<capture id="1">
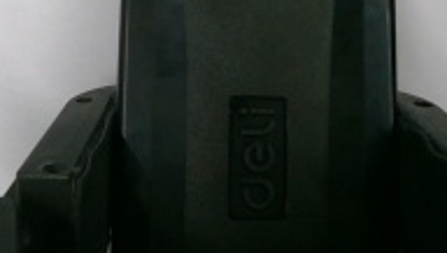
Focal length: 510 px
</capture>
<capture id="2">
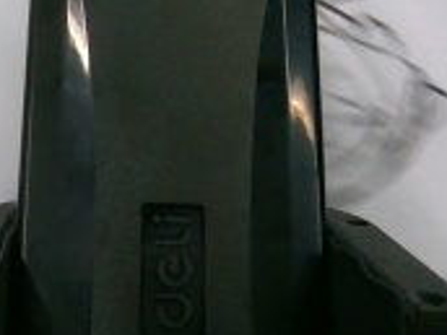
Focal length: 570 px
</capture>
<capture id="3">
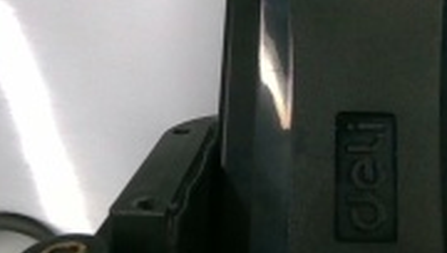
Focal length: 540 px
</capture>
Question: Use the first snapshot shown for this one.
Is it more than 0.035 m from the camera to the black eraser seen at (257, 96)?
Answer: yes

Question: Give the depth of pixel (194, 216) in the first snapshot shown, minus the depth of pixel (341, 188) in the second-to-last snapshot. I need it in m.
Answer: -0.058

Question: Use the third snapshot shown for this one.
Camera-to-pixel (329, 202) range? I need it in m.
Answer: 0.071

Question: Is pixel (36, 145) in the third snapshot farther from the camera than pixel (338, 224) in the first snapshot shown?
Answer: yes

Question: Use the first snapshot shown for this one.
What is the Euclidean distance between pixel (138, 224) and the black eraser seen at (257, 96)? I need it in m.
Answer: 0.026

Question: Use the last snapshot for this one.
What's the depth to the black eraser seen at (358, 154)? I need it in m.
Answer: 0.072

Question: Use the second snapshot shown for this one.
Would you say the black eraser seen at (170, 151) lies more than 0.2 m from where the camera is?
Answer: no

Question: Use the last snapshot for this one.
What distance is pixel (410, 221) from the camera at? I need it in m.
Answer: 0.069

